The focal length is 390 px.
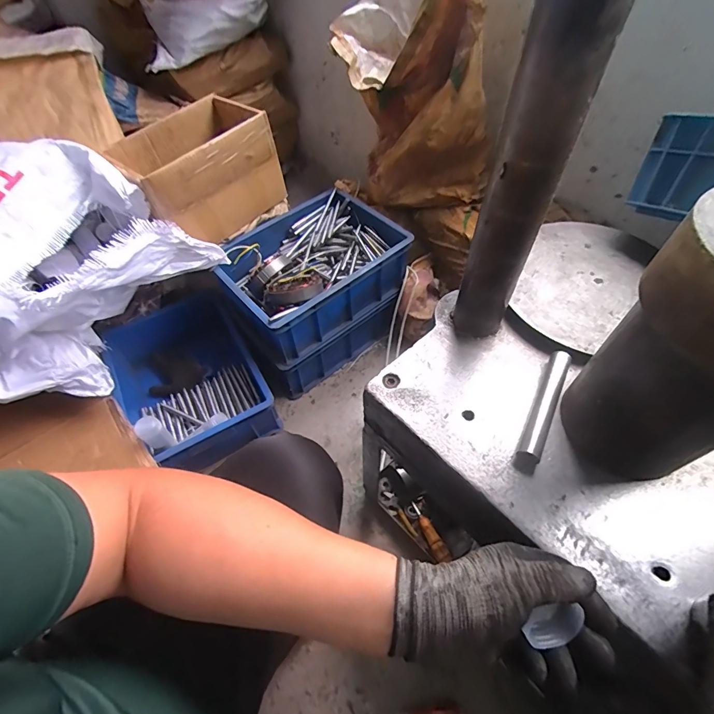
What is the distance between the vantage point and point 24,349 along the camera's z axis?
2.452ft

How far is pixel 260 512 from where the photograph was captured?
32.6 centimetres

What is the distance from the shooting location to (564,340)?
1.644 feet

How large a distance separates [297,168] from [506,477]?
60.22 inches

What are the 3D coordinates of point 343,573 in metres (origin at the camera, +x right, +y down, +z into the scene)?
(-0.010, 0.161, 0.292)

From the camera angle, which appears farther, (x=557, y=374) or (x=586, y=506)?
(x=557, y=374)

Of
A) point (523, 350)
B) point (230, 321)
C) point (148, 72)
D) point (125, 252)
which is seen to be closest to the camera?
point (523, 350)

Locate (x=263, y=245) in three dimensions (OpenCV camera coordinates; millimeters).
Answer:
(-233, -278, 975)

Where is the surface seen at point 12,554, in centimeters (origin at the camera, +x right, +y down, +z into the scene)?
(-19.5, 11.2, 22.2)

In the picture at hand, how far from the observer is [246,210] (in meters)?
0.951

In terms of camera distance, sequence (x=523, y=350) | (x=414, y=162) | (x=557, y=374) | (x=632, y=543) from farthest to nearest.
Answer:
(x=414, y=162)
(x=523, y=350)
(x=557, y=374)
(x=632, y=543)

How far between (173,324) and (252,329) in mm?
200

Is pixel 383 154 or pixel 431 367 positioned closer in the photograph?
pixel 431 367

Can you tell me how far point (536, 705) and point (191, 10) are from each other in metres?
1.802

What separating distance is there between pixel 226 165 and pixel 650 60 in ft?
2.790

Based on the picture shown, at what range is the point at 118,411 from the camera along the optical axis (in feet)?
2.688

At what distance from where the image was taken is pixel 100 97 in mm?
1130

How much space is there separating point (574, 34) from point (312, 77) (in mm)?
1300

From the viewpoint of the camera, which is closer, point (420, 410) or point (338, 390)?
point (420, 410)

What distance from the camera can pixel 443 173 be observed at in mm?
991

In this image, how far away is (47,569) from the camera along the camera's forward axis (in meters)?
0.237

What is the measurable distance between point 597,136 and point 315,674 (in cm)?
120.2

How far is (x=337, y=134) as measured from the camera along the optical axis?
4.736ft
